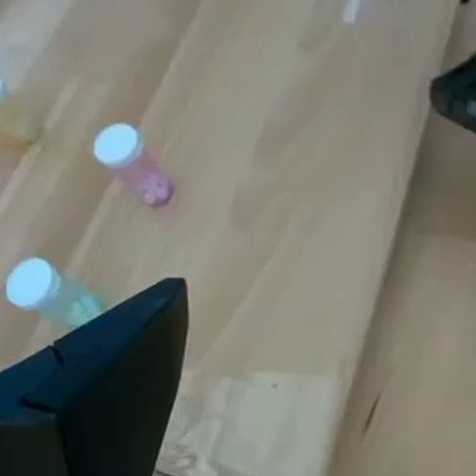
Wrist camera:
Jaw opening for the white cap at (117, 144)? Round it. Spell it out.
one inch
